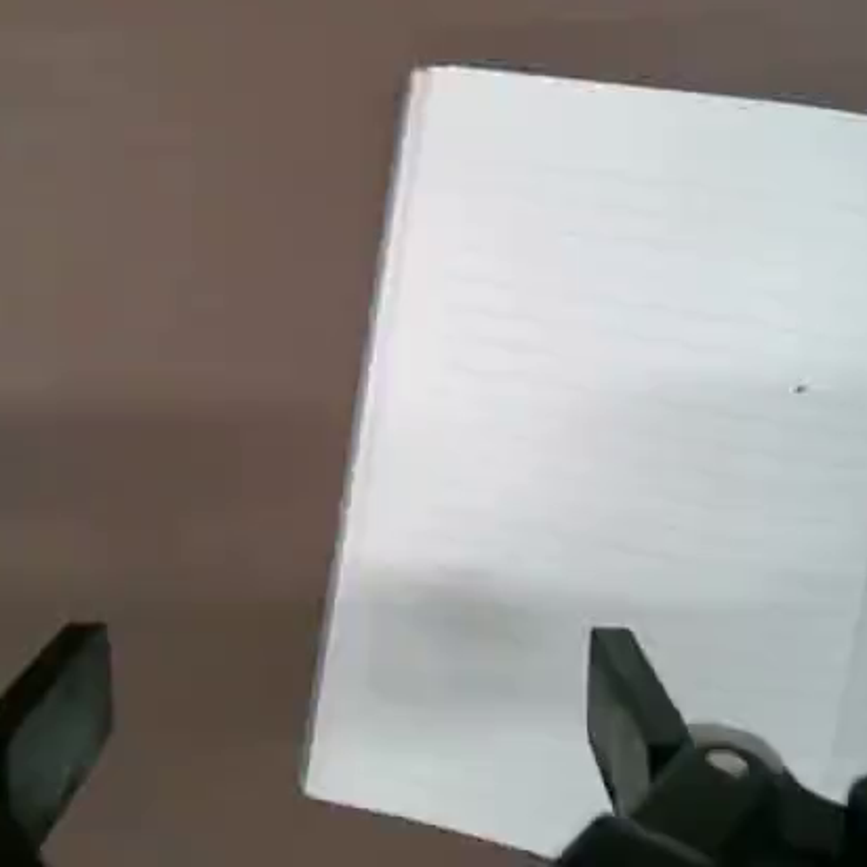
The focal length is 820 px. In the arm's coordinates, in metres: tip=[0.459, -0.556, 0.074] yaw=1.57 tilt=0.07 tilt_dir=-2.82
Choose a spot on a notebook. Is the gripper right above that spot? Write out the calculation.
Notebook: pixel (714, 392)
Going straight down, the gripper lands at: (378, 536)
Error right in the image ≈ 0.091 m
Error up in the image ≈ 0.041 m
Image right, in the arm's axes = (cos(yaw), sin(yaw)) = (cos(1.57), sin(1.57)) = (0.001, 1.000)
Image up, in the arm's axes = (-sin(yaw), cos(yaw)) = (-1.000, 0.001)
Move = error right · image right + error up · image up = 0.091 · (0.001, 1.000) + 0.041 · (-1.000, 0.001) = (-0.041, 0.091) m
Target = tip + move = (0.459, -0.556) + (-0.041, 0.091) = (0.418, -0.465) m
Length of the move = √((-0.041)² + 0.091²) = 0.100 m
Lined up (within 0.02 m)? 0.100 ≥ 0.02, so no
